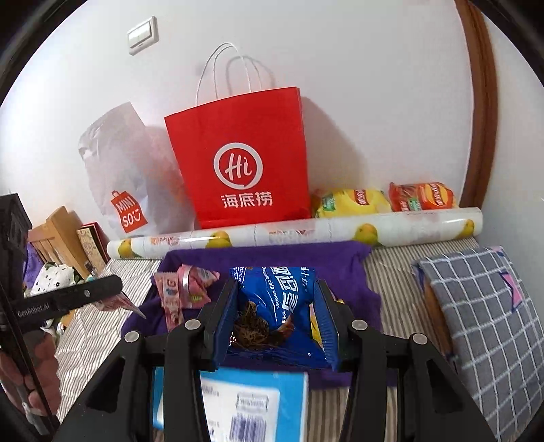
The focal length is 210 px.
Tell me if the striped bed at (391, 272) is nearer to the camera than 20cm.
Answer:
No
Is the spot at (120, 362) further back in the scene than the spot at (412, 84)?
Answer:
No
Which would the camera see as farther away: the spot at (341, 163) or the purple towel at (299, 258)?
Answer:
The spot at (341, 163), by depth.
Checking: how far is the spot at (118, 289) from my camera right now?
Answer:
Close to 14.2cm.
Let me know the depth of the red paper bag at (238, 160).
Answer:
32.5cm from the camera.
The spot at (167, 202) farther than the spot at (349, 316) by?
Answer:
30.0cm more distance.
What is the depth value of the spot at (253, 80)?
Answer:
33.6cm from the camera.
